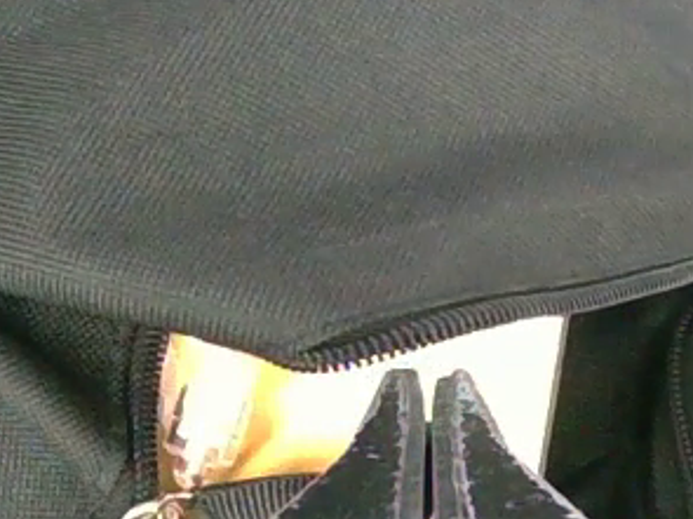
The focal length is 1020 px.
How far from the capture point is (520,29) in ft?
0.601

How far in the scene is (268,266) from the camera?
0.521 feet

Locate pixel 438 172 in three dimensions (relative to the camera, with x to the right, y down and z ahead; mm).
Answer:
(16, -15, 174)

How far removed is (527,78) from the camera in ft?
0.596

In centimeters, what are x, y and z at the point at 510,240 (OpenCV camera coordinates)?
(2.9, -0.3, 17.6)

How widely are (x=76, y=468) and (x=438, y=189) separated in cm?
7.5

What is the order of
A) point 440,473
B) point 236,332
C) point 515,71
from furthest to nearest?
point 515,71 > point 236,332 > point 440,473

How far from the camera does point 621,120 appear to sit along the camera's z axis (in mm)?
187

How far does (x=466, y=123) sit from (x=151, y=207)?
0.056 metres

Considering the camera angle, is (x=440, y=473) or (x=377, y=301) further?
(x=377, y=301)

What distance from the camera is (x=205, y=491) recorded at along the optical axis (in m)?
0.167

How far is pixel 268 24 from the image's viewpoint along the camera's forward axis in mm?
170

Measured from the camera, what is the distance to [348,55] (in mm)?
172

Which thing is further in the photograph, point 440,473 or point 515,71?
point 515,71

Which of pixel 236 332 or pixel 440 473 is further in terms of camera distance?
pixel 236 332

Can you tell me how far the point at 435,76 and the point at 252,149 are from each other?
36mm

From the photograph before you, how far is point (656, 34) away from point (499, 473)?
12.4cm

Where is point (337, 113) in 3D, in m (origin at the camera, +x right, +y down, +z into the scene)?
(-0.001, -0.024, 0.170)

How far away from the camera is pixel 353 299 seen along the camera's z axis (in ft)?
0.529

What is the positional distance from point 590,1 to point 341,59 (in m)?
0.053

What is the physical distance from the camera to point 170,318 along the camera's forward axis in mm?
155

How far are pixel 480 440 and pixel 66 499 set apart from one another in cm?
8.9

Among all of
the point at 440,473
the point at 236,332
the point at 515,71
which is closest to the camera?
the point at 440,473
